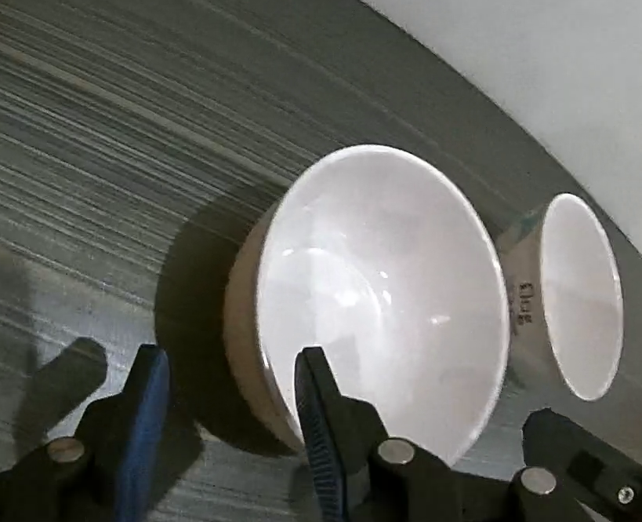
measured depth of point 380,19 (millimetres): 289
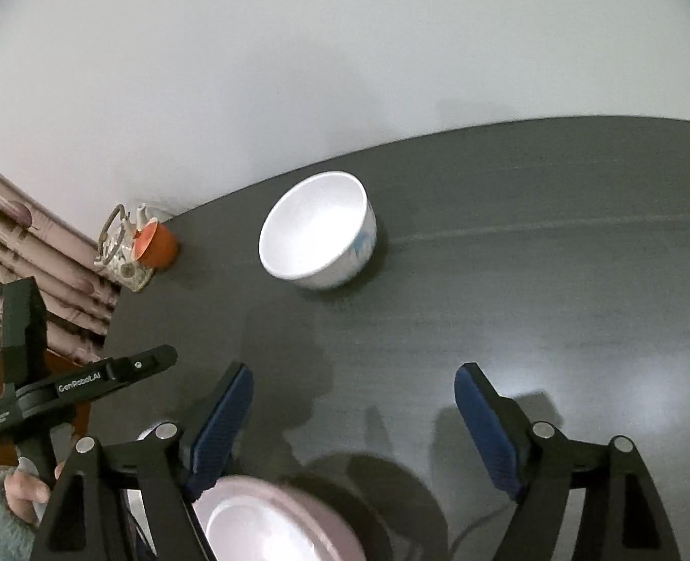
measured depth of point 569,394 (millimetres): 167
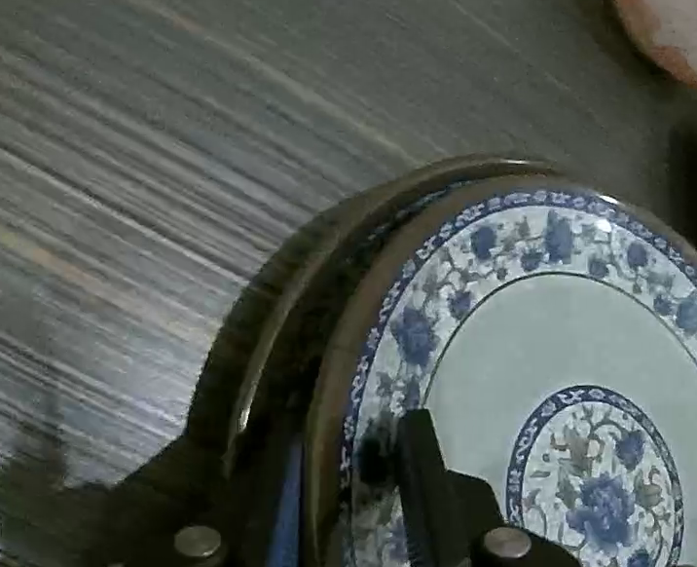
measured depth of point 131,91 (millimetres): 143
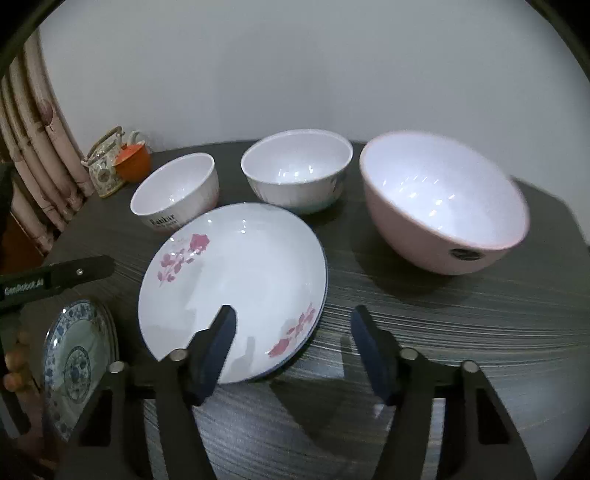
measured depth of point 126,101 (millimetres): 362
